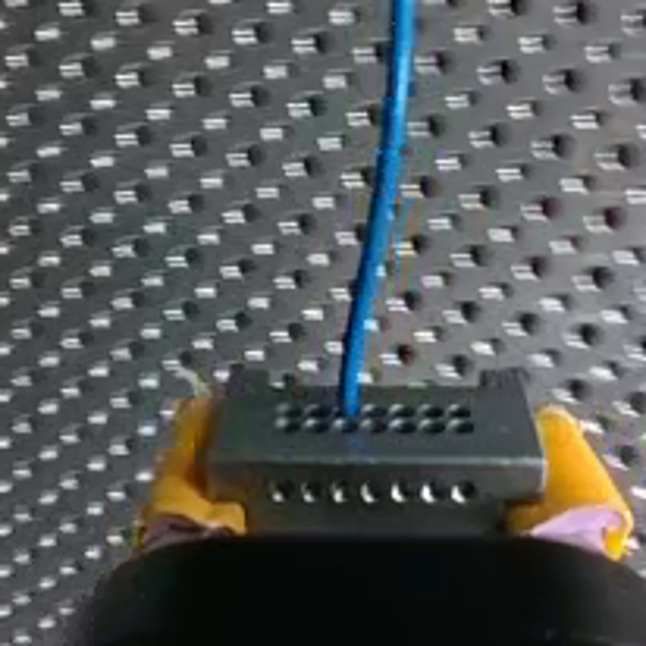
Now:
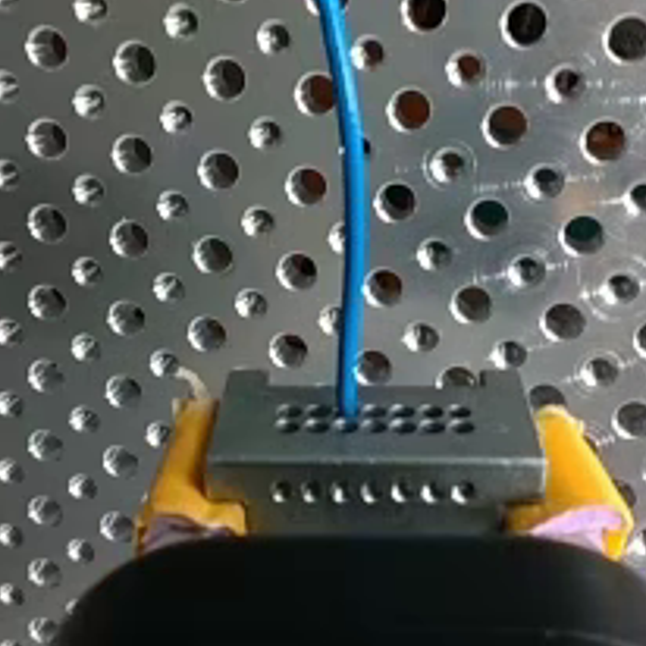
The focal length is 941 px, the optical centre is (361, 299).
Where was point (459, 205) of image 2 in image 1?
[566, 326]
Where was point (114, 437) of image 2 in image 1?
hidden
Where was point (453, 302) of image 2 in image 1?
[560, 388]
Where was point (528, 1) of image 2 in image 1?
[613, 204]
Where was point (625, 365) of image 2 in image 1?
out of view
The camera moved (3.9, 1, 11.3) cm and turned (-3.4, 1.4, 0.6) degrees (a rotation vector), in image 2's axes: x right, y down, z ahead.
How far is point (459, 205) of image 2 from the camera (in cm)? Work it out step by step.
Match in image 1: (566, 326)
Lens distortion: small
Without the rotation = (566, 326) rotated by (3.4, -1.4, -0.6) degrees = (542, 268)
Disparity in x = 542 - 459 = 83 px
Pixels from centre = 542 - 361 = 181 px
Depth = (focal length * move right - pixels from centre * move ahead) / disparity = (941 * 3.9 - 181 * 11.3) / 83 = (3669.9 - 2045.3) / 83 = 1624.6 / 83 = 19.6 cm
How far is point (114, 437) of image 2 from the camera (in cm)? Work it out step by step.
Match in image 1: hidden, so can't triangulate
Depth by eye ≈ 23.8 cm
